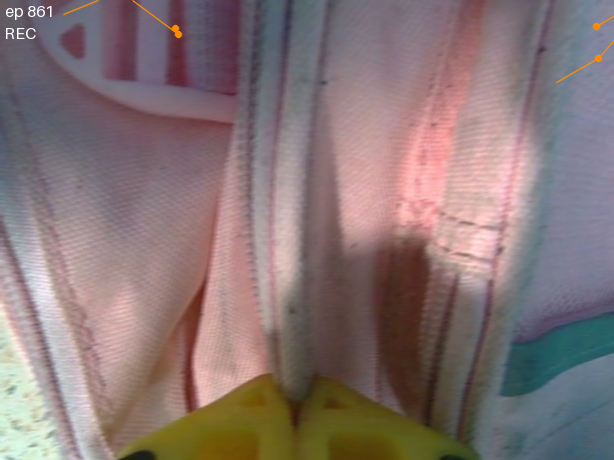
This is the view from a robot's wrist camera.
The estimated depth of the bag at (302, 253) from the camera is 8 centimeters.
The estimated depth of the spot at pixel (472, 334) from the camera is 8 centimeters.
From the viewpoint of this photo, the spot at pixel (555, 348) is 12 centimeters away.
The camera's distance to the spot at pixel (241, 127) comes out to 8 centimeters.
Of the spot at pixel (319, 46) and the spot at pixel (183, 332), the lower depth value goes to the spot at pixel (319, 46).
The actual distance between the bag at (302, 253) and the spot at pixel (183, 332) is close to 4 centimeters.
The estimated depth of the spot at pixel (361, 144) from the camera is 9 centimeters.
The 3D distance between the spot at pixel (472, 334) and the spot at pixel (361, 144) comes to 4 centimeters.
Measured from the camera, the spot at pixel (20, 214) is 9 centimeters away.
